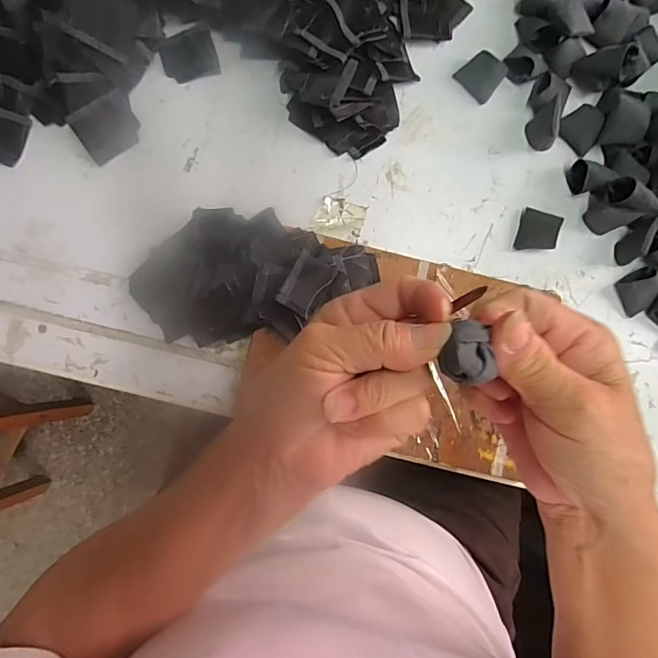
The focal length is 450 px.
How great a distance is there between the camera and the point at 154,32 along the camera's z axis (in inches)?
16.28

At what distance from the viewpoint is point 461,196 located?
44.3 cm

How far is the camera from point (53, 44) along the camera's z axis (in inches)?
15.39

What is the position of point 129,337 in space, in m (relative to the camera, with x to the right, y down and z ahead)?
(-0.184, 0.008, 0.413)

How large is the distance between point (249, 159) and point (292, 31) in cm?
11.8

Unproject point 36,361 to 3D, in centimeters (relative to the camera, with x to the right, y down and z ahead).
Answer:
(-26.6, 3.0, 40.7)

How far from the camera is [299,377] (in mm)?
180

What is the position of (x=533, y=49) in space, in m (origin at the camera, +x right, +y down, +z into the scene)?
(0.207, -0.284, 0.454)

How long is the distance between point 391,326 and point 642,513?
0.448ft

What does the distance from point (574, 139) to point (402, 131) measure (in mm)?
173

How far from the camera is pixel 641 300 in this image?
43.2cm

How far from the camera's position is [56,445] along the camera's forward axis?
1.156 metres

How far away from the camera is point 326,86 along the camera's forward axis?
40.8 centimetres

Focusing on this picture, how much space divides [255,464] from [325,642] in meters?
0.098

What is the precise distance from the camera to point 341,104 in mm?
410

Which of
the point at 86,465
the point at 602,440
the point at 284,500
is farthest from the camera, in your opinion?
the point at 86,465

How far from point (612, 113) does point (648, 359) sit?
24.1 cm

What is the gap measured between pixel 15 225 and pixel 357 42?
1.177 feet

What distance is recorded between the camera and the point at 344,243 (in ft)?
1.360

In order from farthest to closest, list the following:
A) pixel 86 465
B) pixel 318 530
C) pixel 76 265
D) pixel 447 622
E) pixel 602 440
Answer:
pixel 86 465 > pixel 76 265 > pixel 318 530 > pixel 447 622 > pixel 602 440

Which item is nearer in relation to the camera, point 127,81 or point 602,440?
point 602,440

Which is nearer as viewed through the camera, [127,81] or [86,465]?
[127,81]

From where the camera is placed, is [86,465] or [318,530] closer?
[318,530]
